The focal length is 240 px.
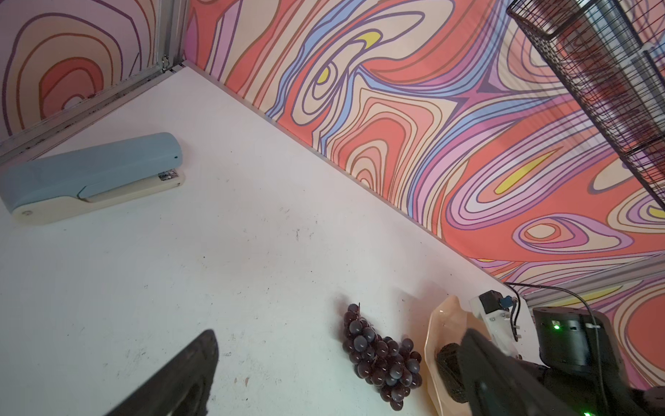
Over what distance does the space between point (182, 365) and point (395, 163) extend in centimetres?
57.0

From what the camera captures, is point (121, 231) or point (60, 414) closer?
point (60, 414)

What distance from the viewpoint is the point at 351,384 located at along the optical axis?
33.8cm

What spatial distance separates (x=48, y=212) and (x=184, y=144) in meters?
0.178

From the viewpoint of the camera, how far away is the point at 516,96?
45.9 cm

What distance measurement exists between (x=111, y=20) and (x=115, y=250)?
12.31 inches

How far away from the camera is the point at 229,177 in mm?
399

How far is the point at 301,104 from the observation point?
529 millimetres

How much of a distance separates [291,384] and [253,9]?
554mm

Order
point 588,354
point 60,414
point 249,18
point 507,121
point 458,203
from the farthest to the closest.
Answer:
1. point 458,203
2. point 507,121
3. point 249,18
4. point 588,354
5. point 60,414

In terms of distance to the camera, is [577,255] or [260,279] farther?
[577,255]

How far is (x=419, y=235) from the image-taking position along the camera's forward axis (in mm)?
633

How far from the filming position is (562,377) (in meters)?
0.302

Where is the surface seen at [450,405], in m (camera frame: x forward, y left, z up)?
(0.407, -0.196, -0.309)

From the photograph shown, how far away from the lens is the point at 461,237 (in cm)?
71.6

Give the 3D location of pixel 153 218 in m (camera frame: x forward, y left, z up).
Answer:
(0.305, 0.223, -0.012)

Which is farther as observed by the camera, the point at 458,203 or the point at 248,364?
the point at 458,203

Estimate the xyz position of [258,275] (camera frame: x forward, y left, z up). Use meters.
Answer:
(0.343, 0.104, -0.089)

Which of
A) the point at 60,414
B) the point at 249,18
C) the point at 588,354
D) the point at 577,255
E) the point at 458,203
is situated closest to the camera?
the point at 60,414

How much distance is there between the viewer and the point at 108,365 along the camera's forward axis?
22.4 cm

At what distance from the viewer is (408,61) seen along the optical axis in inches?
17.71

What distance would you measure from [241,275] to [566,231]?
811mm

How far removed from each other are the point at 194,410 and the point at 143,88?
47.6 centimetres
